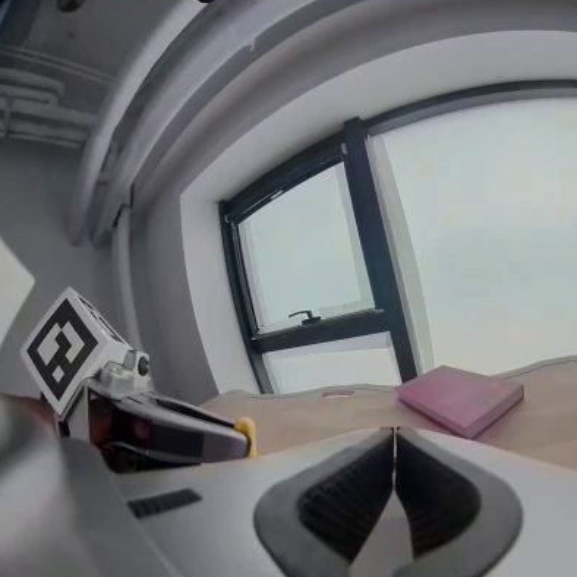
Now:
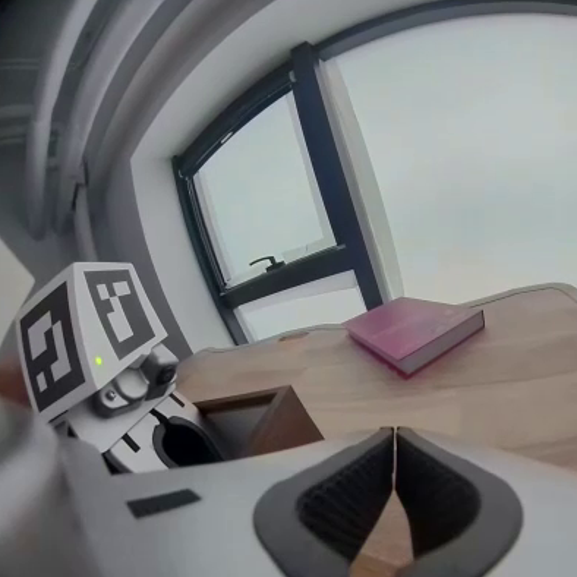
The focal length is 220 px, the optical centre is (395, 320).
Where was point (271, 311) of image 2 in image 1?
[301, 361]
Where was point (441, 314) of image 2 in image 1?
[487, 387]
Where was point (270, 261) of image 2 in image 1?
[307, 315]
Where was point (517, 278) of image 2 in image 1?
[538, 344]
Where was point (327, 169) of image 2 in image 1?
[372, 239]
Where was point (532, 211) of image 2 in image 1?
[551, 284]
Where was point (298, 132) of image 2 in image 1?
[345, 200]
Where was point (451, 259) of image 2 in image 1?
[478, 326]
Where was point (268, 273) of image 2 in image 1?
[304, 325]
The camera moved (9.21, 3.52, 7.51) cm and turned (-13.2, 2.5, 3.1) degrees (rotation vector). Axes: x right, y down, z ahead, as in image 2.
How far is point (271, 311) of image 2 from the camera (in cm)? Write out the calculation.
Same point in image 1: (301, 361)
Lens distortion: too large to triangulate
Estimated depth ≈ 107.9 cm
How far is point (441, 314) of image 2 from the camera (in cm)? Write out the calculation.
Same point in image 1: (487, 387)
Lens distortion: too large to triangulate
Estimated depth ≈ 35.4 cm
